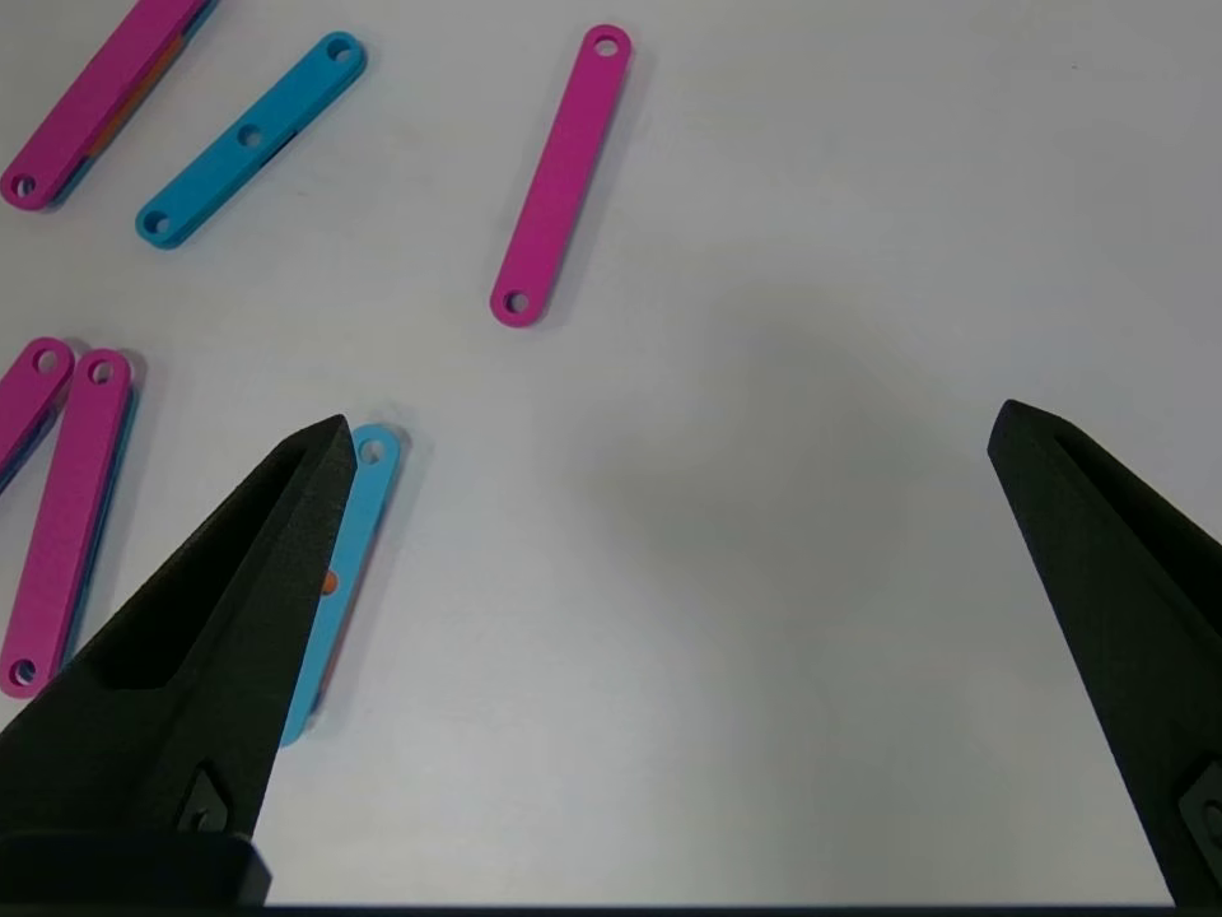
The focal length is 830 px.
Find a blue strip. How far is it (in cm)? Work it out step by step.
Pixel: (374, 441)
Edge pixels: (316, 703), (381, 426)
Size in the image = √((381 - 316)² + (703 - 426)²) = 285 px
Real size ≈ 10.2 cm
Distance = focal length × real size / size in the image = 830 × 10.2 / 285 = 29.7 cm
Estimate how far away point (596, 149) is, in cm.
32.3
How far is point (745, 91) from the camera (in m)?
0.340
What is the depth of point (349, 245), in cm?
33.1
